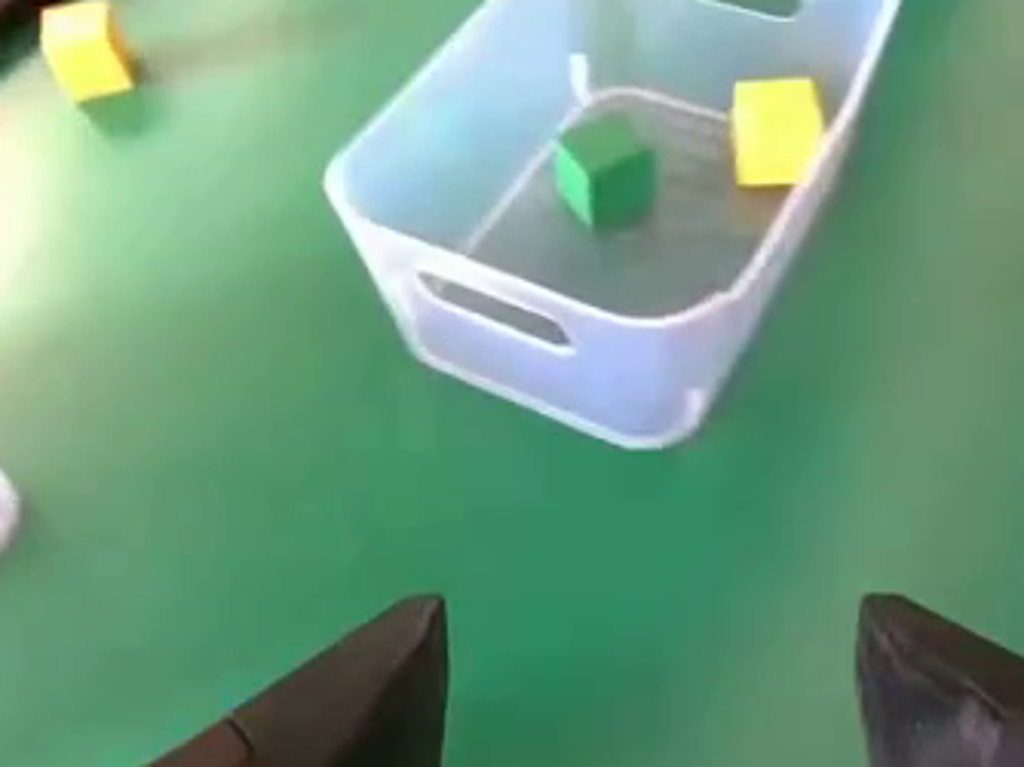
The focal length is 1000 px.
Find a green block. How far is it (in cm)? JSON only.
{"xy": [602, 161], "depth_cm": 38.0}
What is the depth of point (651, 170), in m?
0.393
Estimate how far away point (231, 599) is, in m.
0.333
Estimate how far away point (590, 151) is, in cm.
38.4
